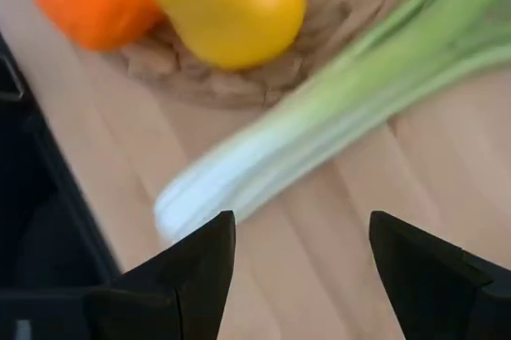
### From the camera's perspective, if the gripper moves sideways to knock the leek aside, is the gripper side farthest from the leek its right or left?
Left

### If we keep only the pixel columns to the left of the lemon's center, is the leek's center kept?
No

